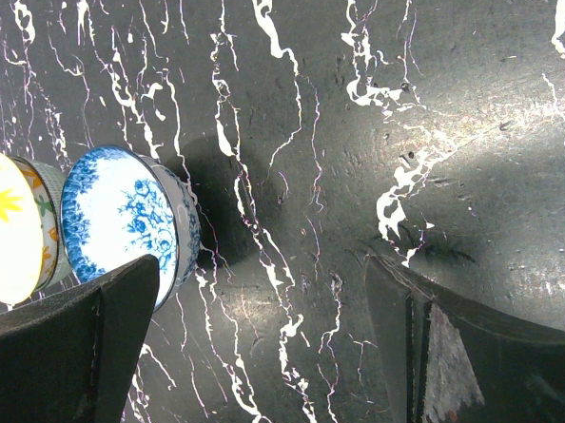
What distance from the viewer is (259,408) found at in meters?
0.278

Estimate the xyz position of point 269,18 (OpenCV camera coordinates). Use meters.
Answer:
(-0.008, -0.121, 0.237)

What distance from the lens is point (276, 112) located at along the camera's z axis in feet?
0.794

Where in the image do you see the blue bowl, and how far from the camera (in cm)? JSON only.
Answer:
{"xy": [121, 221], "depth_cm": 29.6}

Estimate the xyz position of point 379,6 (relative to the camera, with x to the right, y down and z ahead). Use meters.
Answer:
(0.053, -0.112, 0.205)

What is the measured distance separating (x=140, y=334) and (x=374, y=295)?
0.085 meters

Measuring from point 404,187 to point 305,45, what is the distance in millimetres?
104

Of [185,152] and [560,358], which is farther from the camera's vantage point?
[185,152]

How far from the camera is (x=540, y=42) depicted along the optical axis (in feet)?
0.567

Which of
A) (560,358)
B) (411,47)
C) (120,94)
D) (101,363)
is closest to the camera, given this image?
(560,358)

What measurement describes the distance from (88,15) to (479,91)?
31.0 centimetres

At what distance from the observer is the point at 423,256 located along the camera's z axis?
209 millimetres

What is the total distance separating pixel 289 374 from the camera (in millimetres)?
261

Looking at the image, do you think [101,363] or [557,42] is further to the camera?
[557,42]

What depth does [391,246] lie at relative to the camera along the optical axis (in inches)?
8.52

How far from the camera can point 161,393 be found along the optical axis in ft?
1.078

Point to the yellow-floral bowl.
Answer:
(6,226)

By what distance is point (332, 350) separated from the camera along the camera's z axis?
0.243 metres

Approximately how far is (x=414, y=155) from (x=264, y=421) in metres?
0.219
